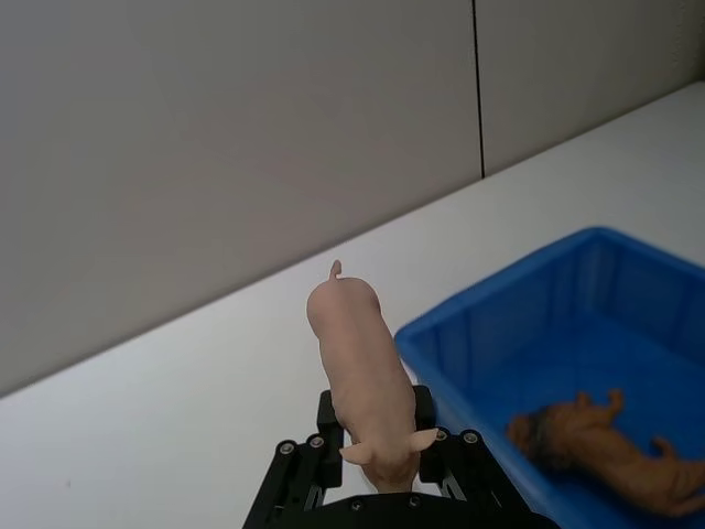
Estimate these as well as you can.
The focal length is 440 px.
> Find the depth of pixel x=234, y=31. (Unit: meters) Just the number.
0.360
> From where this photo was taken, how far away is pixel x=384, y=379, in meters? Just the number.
0.154
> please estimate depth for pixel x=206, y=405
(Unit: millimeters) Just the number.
328
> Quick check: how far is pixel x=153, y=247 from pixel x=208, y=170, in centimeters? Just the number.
8.8
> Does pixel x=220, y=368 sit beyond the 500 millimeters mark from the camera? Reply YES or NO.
NO
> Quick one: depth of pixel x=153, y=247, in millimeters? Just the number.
401
